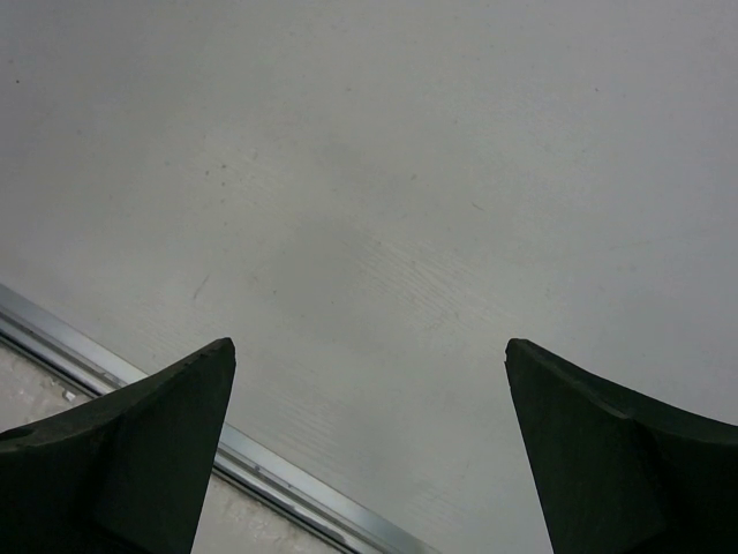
Operator: What's the depth to the surface at (565, 272)?
Robot: About 39.8 centimeters from the camera.
Operator: If I'm looking through this camera, how far away is the surface at (315, 317)?
Robot: The camera is 38.7 centimeters from the surface at (315, 317).
Operator: Which object lies further away from the lens, the surface at (204, 376) or the surface at (356, 204)?
Robot: I think the surface at (356, 204).
Operator: Estimate the distance from the camera to the surface at (361, 373).
Robot: Maybe 38.3 centimeters.
Operator: So how far away from us is the surface at (84, 130) in this picture?
Robot: Somewhere near 40.0 centimeters.
